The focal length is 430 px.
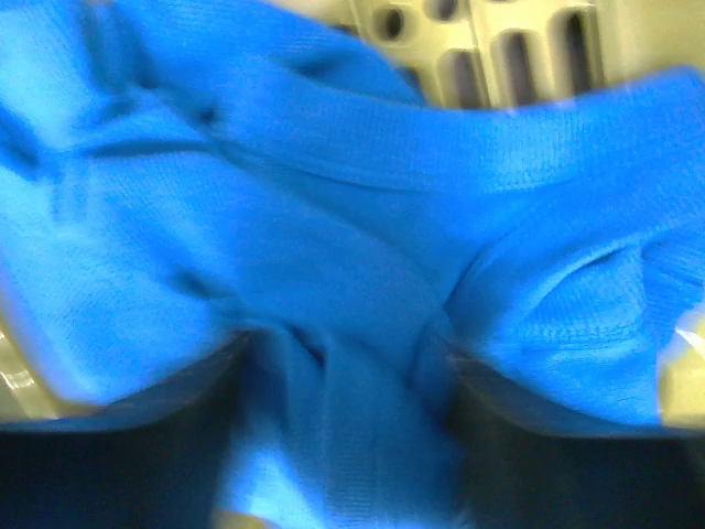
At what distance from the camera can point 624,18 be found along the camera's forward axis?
0.380 ft

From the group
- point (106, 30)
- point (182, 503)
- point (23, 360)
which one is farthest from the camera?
point (23, 360)

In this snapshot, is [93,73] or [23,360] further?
[23,360]

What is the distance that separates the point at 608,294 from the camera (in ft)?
0.387

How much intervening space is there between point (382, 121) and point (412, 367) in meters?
0.067

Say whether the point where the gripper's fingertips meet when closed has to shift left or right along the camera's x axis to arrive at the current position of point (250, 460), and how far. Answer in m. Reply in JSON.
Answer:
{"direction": "left", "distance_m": 0.022}

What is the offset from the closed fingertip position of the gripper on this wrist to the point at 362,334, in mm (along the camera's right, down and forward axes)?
(7, -3, -34)

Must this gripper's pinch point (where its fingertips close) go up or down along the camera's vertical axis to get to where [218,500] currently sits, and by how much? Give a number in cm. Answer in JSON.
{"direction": "down", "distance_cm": 2.4}

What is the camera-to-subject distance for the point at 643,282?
0.121 metres

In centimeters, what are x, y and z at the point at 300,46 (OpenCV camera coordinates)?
(-1.4, -6.0, 11.7)

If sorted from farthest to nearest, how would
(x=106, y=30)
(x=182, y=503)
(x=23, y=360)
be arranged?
(x=23, y=360) > (x=106, y=30) > (x=182, y=503)

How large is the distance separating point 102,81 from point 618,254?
0.145m

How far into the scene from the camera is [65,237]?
0.406ft

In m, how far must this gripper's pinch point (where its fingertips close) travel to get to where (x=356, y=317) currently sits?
0.036

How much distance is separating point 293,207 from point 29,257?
3.34 inches

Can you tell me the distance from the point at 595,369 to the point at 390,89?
9.9 centimetres

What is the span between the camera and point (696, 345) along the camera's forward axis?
141 mm

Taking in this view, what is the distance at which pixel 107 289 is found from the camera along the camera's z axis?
0.122 m

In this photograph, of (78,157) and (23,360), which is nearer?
(78,157)

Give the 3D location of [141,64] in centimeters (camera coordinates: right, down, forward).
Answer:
(-5.7, -5.5, 11.5)

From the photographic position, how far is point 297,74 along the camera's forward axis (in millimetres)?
117

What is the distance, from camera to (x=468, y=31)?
12.2 centimetres

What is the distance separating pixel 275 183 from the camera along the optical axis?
0.115m

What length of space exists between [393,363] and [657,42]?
11.3 centimetres

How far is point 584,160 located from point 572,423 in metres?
0.084

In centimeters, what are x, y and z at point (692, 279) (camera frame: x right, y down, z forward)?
(9.5, 0.3, 12.0)
